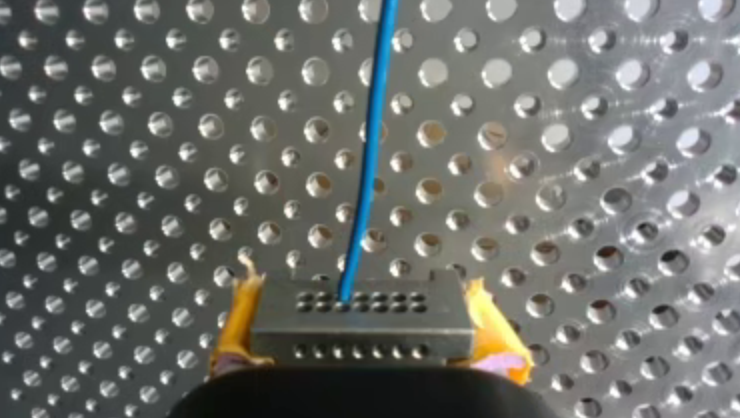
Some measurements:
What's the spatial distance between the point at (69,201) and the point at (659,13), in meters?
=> 0.221
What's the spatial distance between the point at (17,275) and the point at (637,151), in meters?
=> 0.249
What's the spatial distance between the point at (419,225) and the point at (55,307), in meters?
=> 0.165
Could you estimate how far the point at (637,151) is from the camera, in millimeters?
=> 194
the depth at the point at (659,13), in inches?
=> 7.1
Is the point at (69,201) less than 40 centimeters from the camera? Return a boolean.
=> True
